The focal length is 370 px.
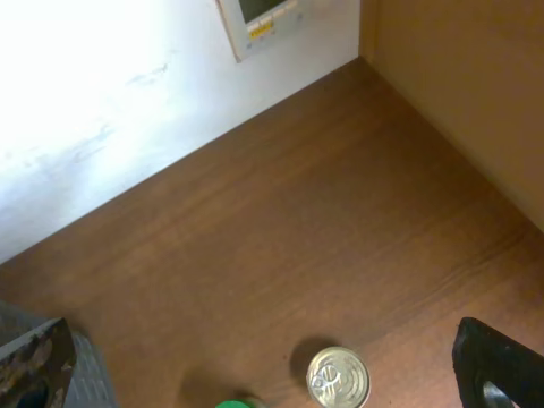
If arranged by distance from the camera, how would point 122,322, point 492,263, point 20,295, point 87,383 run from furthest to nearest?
point 20,295 > point 122,322 > point 492,263 > point 87,383

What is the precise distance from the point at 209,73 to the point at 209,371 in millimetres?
426

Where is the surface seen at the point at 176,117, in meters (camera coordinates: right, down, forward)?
(-0.151, -0.137, 0.578)

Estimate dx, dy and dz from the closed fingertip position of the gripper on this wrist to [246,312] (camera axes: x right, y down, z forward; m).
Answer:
(-0.035, 0.120, 0.431)

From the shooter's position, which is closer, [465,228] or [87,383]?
[87,383]

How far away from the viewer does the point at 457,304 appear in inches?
19.15

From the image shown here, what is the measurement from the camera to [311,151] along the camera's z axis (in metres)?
0.622

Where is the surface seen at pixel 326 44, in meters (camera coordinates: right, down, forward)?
(0.094, -0.271, 0.625)

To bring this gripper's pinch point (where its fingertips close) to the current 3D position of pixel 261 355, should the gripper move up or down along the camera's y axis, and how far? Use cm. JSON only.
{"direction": "down", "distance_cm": 17.1}

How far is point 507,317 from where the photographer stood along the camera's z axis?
0.470 metres

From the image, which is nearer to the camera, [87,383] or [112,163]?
[87,383]

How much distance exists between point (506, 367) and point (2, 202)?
63.9cm

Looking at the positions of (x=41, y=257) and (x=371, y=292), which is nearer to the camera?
(x=371, y=292)

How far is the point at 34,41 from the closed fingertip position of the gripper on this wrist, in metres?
0.447

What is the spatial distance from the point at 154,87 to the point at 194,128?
114mm

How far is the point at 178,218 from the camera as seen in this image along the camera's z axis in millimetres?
608

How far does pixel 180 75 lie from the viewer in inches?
20.53

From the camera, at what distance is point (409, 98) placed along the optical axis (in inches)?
24.60

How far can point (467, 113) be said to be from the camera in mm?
525

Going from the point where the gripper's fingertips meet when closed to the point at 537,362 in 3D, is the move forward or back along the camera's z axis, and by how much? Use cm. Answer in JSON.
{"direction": "back", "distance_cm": 2.6}

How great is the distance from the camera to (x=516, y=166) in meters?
0.492

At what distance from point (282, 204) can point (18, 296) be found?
46.2 cm

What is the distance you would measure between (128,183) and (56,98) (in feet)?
0.688

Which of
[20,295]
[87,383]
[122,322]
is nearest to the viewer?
[87,383]

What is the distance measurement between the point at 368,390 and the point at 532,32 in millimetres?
430

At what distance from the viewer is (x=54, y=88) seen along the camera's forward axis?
444 millimetres

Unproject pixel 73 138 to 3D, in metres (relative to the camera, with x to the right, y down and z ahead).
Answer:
(-0.281, -0.092, 0.513)
